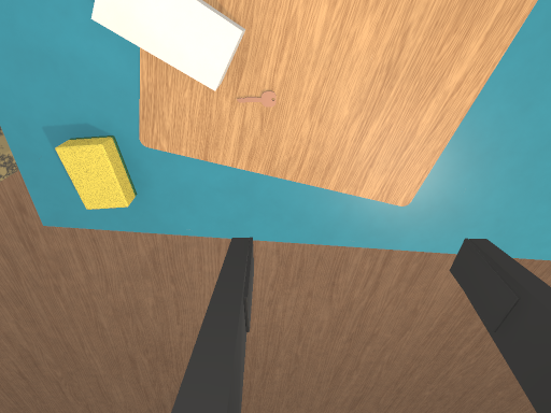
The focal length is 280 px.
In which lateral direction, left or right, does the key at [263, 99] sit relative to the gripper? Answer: Left, judging by the image.
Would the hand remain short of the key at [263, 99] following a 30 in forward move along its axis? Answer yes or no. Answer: no
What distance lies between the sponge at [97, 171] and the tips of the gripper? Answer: approx 15.1 in
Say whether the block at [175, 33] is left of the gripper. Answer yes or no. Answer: yes
